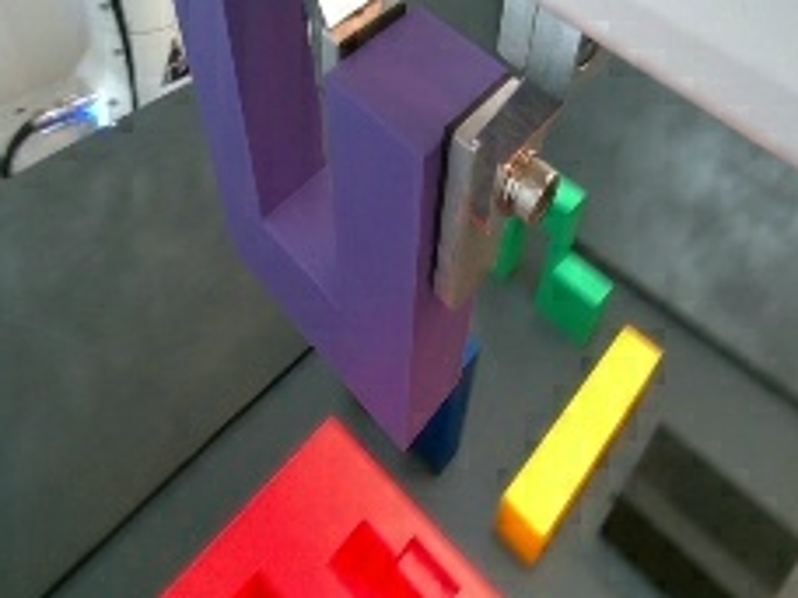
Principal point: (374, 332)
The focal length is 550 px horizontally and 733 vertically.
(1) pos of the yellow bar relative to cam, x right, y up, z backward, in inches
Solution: (4.7, -3.9, -16.2)
